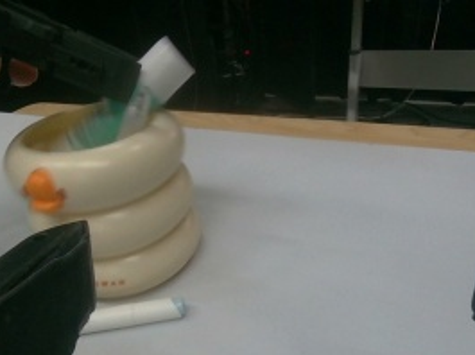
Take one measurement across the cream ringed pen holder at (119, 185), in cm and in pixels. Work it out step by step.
Real size ≈ 12.2 cm
Edges: (84, 109), (127, 294)
Size in pixels = √((127 - 84)² + (294 - 109)²) = 190 px
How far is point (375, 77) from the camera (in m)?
1.604
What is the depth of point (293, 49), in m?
1.790
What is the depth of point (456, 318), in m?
0.208
